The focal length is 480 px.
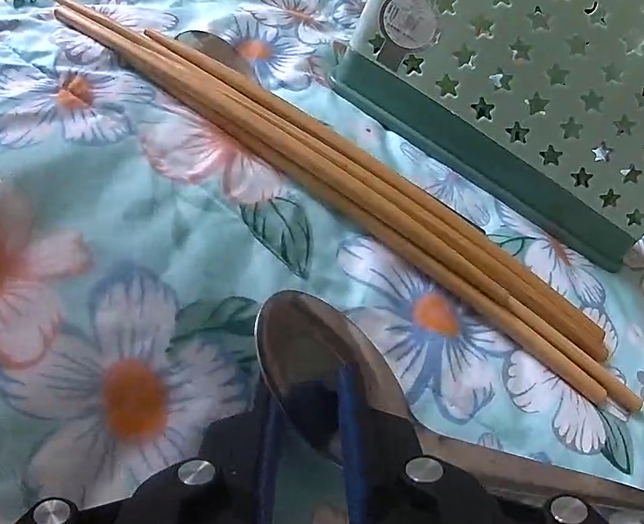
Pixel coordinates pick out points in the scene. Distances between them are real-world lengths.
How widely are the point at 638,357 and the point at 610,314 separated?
0.078ft

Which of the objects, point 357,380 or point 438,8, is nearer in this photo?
point 357,380

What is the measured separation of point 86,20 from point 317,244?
156 millimetres

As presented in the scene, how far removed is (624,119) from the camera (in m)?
0.167

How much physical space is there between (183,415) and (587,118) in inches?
7.46

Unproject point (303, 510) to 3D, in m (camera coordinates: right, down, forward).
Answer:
(-0.004, 0.059, 0.103)

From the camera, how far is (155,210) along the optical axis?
0.140 meters

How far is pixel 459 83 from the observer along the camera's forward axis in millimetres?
193

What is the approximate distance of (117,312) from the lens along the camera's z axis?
0.379 feet

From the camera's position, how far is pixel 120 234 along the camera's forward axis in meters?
0.130

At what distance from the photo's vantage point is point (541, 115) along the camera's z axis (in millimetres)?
184

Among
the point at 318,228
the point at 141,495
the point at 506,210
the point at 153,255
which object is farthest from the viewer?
the point at 506,210

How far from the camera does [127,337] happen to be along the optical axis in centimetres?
11.3

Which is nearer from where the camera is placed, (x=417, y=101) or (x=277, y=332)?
(x=277, y=332)

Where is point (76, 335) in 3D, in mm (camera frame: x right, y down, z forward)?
(-61, 18, 107)

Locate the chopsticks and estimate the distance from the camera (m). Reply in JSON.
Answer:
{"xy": [311, 141], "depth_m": 0.173}

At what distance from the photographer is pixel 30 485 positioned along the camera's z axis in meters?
0.078

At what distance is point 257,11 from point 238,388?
0.205 m
